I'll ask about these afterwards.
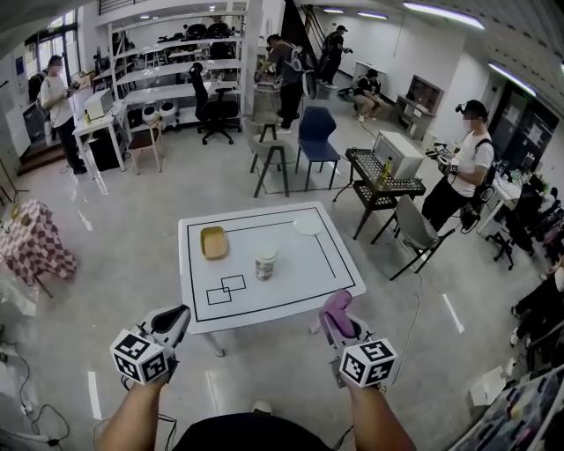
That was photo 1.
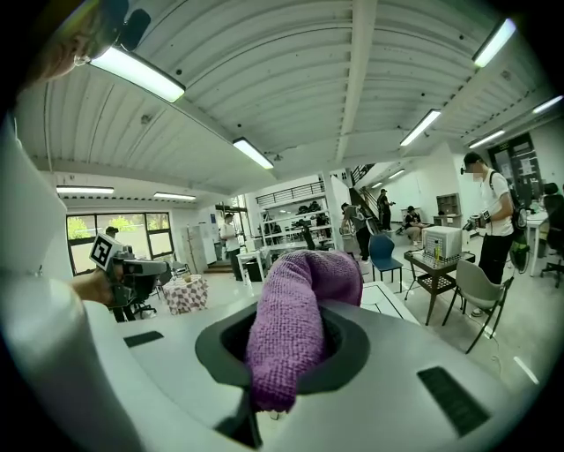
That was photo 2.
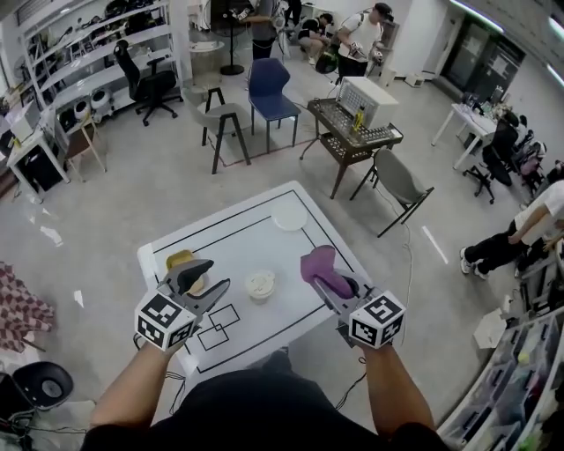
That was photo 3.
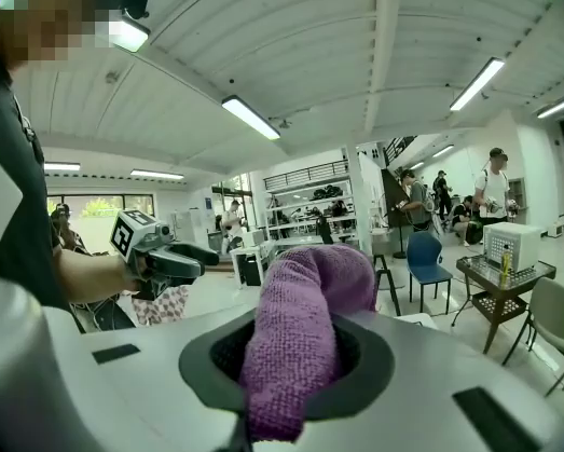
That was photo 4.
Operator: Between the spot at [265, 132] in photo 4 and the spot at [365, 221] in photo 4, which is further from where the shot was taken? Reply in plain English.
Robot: Probably the spot at [365, 221] in photo 4.
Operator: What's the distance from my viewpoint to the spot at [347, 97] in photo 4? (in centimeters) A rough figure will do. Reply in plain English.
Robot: Around 204 cm.
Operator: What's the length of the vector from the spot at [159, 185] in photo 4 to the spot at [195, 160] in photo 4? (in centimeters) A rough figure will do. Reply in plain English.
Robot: Roughly 204 cm in a straight line.
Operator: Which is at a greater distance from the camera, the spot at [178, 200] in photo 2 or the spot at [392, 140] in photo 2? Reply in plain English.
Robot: The spot at [178, 200] in photo 2, I'd say.
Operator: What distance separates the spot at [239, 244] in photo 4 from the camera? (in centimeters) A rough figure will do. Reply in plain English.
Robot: Looks like 337 cm.
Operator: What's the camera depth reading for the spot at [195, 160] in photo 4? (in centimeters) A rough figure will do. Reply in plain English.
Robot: That's 366 cm.
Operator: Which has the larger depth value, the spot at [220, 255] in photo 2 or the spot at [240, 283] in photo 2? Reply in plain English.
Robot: That's the spot at [220, 255] in photo 2.
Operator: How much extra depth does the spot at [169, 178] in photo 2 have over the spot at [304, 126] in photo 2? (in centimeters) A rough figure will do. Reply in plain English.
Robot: About 58 cm.
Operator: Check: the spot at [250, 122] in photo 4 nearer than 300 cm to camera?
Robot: Yes.
